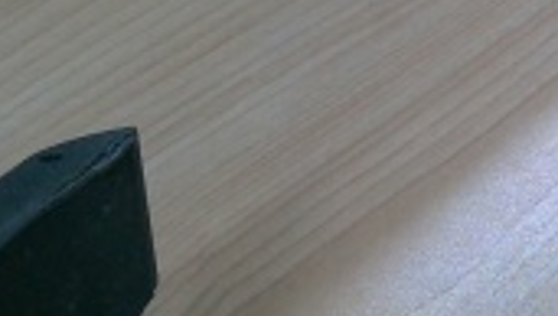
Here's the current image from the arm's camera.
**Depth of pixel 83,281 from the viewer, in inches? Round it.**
About 3in.

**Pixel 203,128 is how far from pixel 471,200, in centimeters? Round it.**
Straight line: 6cm.

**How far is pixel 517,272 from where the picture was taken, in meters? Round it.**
The depth is 0.12m.

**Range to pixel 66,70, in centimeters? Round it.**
Around 18cm.

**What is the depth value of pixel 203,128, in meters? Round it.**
Its depth is about 0.16m.

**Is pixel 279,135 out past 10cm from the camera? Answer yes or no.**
Yes

